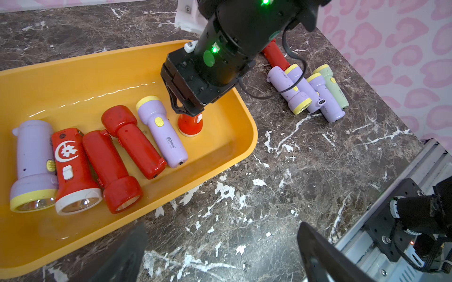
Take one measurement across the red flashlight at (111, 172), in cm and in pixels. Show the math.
Real size ≈ 12.0 cm
Edge pixels: (90, 132), (129, 206)
Apparent size = √((129 - 90)² + (206 - 132)²) = 84 px
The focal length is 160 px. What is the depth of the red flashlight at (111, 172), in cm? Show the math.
Depth = focal length × real size / apparent size = 160 × 12.0 / 84 = 22.9 cm
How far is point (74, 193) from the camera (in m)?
0.20
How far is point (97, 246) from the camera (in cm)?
22.0
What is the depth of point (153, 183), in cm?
25.9
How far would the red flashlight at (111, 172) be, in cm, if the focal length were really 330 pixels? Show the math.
Depth = focal length × real size / apparent size = 330 × 12.0 / 84 = 47.1 cm
